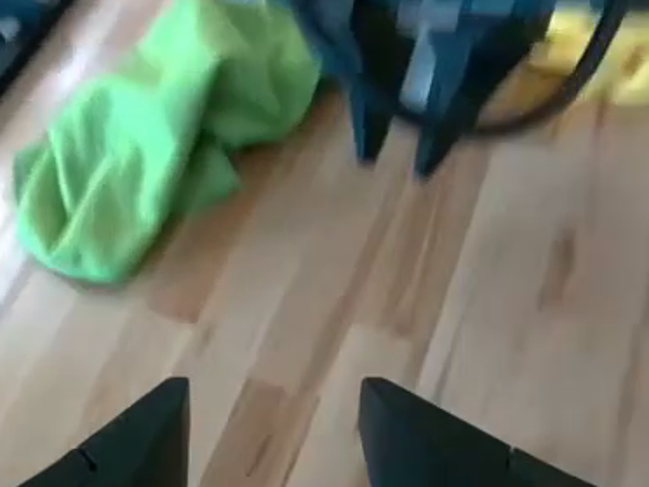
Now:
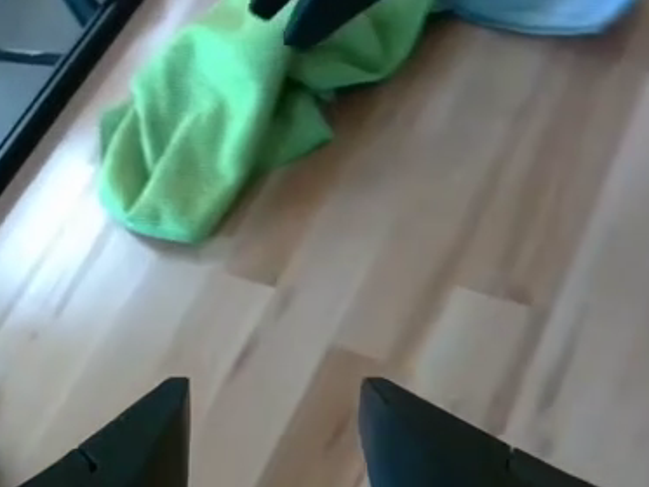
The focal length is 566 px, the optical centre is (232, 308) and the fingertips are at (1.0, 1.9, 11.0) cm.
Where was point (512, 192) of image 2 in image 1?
[394, 241]
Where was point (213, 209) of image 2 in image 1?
[133, 251]
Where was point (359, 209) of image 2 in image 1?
[267, 254]
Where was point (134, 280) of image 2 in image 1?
[58, 319]
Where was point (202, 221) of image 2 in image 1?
[123, 263]
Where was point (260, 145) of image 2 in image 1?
[176, 192]
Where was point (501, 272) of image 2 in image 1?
[389, 311]
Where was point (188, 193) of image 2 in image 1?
[109, 236]
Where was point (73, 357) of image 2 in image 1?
out of view
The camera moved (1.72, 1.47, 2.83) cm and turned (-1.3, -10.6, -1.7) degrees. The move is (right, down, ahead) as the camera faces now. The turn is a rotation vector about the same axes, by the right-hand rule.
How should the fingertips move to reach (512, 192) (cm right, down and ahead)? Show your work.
Same point in image 1: (394, 241)
Lens distortion: small
Without the rotation = (394, 241) rotated by (1.3, 10.6, 1.7) degrees = (518, 229)
Disparity in y = 229 - 192 = 37 px
Pixels from centre = 229 - 308 = -79 px
Depth = (focal length × move down - pixels from centre × move ahead) / disparity = (566 × 1.47 - (-79) × 2.83) / 37 = (832.02 - (-223.57)) / 37 = 1055.59 / 37 = 28.5 cm
Right of the camera ≈ 14.2 cm
Down from the camera ≈ -5.9 cm
From the fingertips = (right, down, depth) - fingertips = (14.2, -5.9, 28.5) - (1.0, 1.9, 11.0) = (13.2, -7.8, 17.5) cm
If I closed now, would that point be between the fingertips? no
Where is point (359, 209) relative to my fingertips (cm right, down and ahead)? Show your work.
Same point in image 1: (267, 254)
Lens distortion: small
Without the rotation = (267, 254) rotated by (1.3, 10.6, 1.7) degrees = (377, 242)
Disparity in y = 242 - 209 = 33 px
Pixels from centre = 242 - 308 = -66 px
Depth = (focal length × move down - pixels from centre × move ahead) / disparity = (566 × 1.47 - (-66) × 2.83) / 33 = (832.02 - (-186.78)) / 33 = 1018.8 / 33 = 30.9 cm
Right of the camera = (x - centre x) × depth / focal length = (359 - 232) × 30.9 / 566 = 6.9 cm
Down from the camera = (y - centre y) × depth / focal length = (209 - 308) × 30.9 / 566 = -5.4 cm
From the fingertips = (right, down, depth) - fingertips = (6.9, -5.4, 30.9) - (1.0, 1.9, 11.0) = (5.9, -7.3, 19.9) cm
If I closed now, would that point be between the fingertips? no
